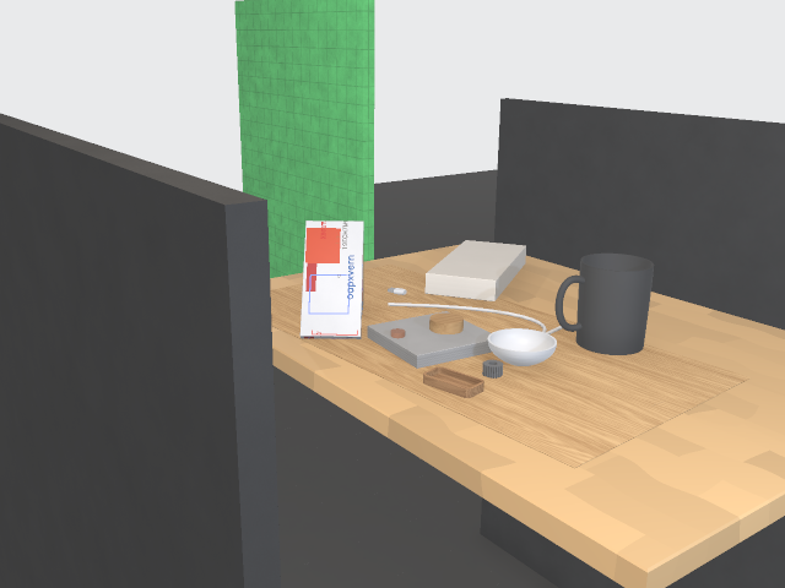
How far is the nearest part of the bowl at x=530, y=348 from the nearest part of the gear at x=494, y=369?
about 0.9 centimetres

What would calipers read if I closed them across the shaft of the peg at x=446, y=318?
about 4.6 centimetres

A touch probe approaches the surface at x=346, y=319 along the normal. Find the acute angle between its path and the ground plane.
about 37°

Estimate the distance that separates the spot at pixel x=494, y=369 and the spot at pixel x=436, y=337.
about 11.6 centimetres

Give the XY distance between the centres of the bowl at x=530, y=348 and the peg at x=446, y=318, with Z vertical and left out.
about 11.7 centimetres

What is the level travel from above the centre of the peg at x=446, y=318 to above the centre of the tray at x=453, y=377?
about 15.4 centimetres

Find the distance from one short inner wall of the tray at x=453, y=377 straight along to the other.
about 6.5 centimetres

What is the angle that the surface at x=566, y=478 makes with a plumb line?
about 90°

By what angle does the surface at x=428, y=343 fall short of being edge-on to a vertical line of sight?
about 90°

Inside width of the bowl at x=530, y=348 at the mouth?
about 8.2 centimetres

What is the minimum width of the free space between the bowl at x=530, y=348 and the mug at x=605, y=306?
about 3.0 centimetres

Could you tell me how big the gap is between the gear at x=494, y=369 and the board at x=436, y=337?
about 4.9 centimetres

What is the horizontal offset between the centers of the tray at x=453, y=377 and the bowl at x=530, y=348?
about 12.4 centimetres

